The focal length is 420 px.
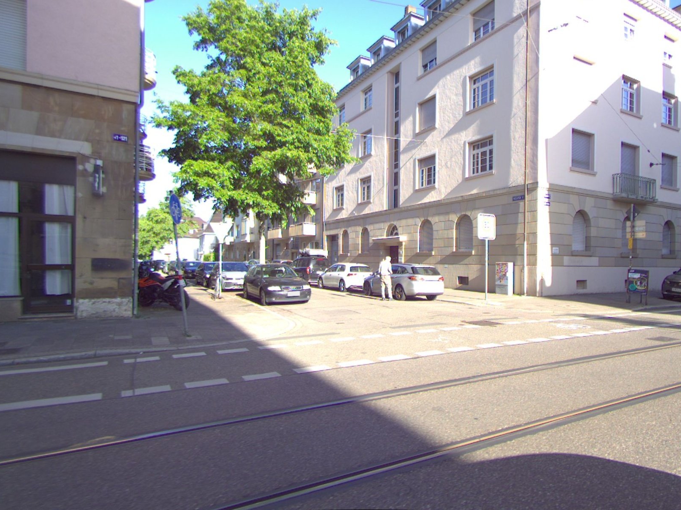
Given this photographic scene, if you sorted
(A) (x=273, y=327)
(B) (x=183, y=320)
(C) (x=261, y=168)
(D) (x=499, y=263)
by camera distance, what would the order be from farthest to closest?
(D) (x=499, y=263), (C) (x=261, y=168), (B) (x=183, y=320), (A) (x=273, y=327)

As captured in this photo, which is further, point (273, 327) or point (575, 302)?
point (575, 302)

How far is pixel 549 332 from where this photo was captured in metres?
8.56

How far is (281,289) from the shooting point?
47.6ft

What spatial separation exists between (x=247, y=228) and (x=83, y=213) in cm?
4772

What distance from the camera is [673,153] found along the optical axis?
74.2 ft

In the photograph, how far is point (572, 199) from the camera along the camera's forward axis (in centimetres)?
1843

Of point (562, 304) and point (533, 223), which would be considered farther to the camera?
point (533, 223)

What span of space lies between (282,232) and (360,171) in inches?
637

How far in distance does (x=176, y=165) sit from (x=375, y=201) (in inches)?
525

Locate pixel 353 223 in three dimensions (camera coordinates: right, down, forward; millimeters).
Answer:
(1052, -2279, 31832)

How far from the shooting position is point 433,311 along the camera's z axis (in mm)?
11868

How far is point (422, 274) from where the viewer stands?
16.2m

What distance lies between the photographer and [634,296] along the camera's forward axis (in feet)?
52.3

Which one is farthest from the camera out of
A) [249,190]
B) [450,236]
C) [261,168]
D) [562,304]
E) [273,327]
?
[450,236]

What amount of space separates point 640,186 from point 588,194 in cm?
464

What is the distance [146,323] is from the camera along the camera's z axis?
31.1 feet

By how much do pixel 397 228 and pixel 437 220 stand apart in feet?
13.0

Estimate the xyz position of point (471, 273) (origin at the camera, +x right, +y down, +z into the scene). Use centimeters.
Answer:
(657, 90, 2062)

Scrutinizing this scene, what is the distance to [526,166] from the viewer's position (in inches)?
698

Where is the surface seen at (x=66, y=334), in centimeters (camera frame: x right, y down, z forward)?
(-505, 142, 812)

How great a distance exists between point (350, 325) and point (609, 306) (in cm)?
981

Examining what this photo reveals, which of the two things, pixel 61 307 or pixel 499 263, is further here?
pixel 499 263
